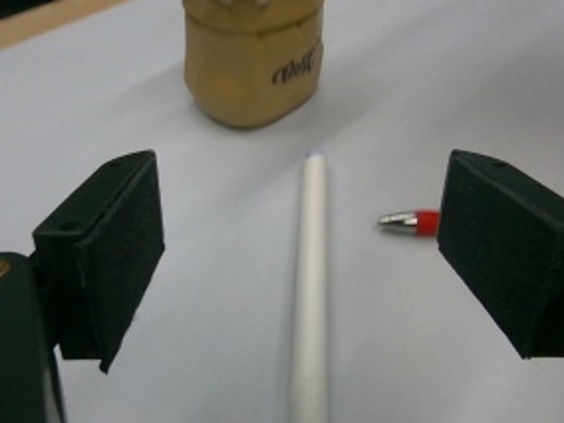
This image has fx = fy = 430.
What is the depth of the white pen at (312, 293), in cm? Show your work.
True span ≈ 1.3 cm
Edge pixels: (294, 293), (326, 293)
Apparent span = 326 − 294 = 32 px
Distance = focal length × true span ÷ apparent span = 430 × 1.3 ÷ 32 = 17.5 cm
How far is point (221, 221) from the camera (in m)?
0.212
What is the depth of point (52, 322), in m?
0.074
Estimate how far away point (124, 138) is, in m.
0.257
